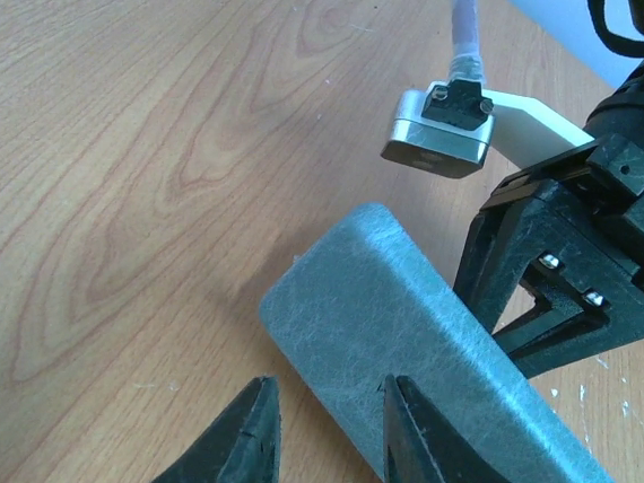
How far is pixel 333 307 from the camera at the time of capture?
0.142m

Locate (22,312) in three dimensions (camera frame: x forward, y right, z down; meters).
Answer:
(0.149, -0.102, 0.024)

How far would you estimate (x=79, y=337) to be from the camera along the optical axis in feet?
0.503

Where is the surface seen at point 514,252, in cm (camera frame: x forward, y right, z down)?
(16.3, 7.1, 0.4)

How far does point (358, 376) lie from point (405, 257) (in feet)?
0.140

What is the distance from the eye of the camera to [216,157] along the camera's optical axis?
0.715ft

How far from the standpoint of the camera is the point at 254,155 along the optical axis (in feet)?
0.753

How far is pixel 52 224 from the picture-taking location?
167 mm

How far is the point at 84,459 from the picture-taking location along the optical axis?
138 mm

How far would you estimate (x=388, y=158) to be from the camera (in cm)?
20.0

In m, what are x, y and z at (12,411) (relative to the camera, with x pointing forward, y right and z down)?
(0.135, -0.095, 0.052)

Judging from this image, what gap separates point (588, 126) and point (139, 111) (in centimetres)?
20.4

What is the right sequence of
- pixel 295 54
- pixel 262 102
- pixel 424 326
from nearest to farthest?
pixel 424 326
pixel 262 102
pixel 295 54

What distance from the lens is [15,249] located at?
157mm

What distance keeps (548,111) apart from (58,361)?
20.0 cm

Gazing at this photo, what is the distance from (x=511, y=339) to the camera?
182mm

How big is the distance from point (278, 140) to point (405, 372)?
0.498 feet

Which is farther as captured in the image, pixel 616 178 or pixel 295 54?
pixel 295 54

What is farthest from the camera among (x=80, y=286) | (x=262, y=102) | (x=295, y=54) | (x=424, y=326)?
(x=295, y=54)

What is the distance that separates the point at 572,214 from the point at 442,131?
57 mm

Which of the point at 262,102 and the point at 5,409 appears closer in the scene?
the point at 5,409

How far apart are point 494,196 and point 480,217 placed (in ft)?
0.045

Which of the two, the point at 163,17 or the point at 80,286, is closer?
the point at 80,286
